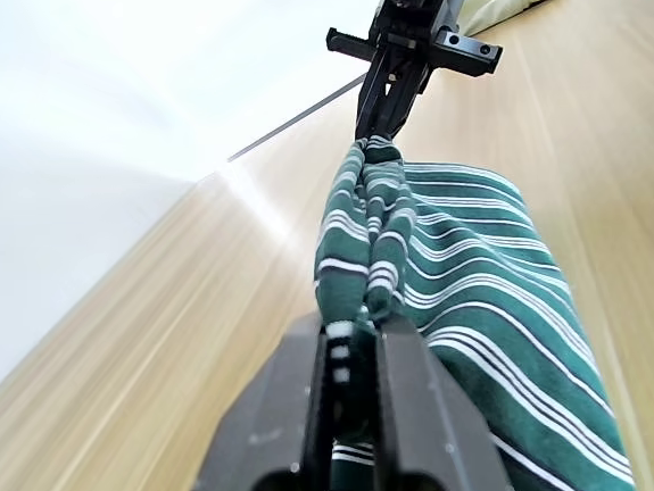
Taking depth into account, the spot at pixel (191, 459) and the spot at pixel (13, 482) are 25.2 centimeters apart.
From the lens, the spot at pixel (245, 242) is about 48.9 centimeters away.
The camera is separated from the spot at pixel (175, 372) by 33.5 centimeters.
